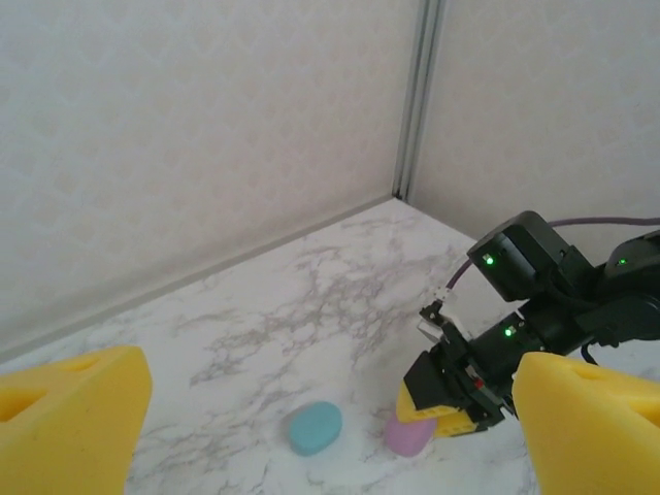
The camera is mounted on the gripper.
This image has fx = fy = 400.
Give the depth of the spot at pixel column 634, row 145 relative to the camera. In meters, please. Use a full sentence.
The z-distance from the camera to the spot at pixel column 634, row 145 is 0.577 m.
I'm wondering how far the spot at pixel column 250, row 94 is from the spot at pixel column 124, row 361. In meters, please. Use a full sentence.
From the spot at pixel column 124, row 361 to the spot at pixel column 250, row 94 it is 0.550 m.
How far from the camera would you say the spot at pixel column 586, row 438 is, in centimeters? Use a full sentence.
The spot at pixel column 586, row 438 lies at roughly 6.5 cm from the camera.
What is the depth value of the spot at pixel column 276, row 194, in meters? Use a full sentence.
Looking through the camera, the spot at pixel column 276, row 194 is about 0.705 m away.
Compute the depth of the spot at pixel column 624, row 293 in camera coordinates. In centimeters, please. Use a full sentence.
The spot at pixel column 624, row 293 has a depth from the camera of 28.5 cm.
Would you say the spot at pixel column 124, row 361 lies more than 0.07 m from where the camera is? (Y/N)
Y
